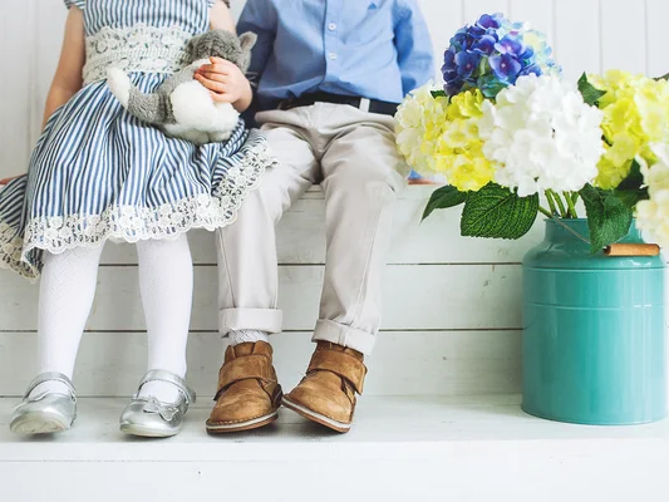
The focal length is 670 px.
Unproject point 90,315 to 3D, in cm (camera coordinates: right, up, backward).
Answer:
(-41, -11, -113)

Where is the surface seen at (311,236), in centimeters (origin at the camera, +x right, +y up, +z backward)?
(-4, 2, -114)

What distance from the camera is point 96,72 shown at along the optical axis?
115cm

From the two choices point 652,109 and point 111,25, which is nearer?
point 652,109

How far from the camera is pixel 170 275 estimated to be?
0.98 m

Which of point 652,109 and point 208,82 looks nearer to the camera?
point 652,109

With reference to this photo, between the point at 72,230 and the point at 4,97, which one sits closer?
the point at 72,230

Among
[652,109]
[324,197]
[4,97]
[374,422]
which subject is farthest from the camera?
[4,97]

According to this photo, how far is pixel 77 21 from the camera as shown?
121 cm

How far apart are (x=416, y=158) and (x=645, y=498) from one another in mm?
527

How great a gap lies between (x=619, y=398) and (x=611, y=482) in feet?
0.43

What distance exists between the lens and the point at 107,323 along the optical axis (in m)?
1.13

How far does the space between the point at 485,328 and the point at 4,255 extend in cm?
80

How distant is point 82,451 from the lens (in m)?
0.83

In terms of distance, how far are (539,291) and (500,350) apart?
0.20 metres

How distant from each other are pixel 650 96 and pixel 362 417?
1.90ft

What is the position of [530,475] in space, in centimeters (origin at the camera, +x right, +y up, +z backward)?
(25, -28, -85)

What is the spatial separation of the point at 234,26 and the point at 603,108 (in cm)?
73

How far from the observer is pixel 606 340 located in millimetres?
934

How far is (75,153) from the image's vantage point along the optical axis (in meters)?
0.99

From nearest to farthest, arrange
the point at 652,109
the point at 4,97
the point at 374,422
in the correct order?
1. the point at 652,109
2. the point at 374,422
3. the point at 4,97

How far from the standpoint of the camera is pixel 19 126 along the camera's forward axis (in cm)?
144

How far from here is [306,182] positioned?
113 centimetres
